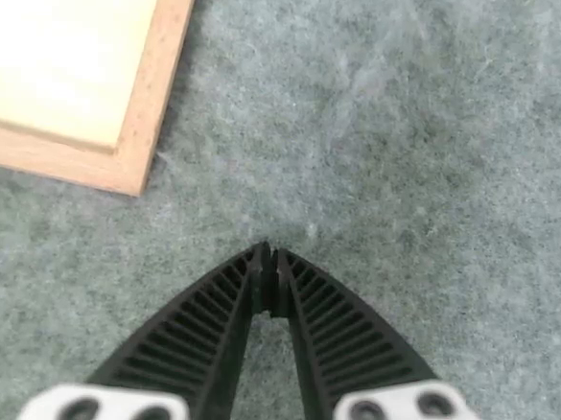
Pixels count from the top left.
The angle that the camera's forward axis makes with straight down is 13 degrees.
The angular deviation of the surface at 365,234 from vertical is 90 degrees.
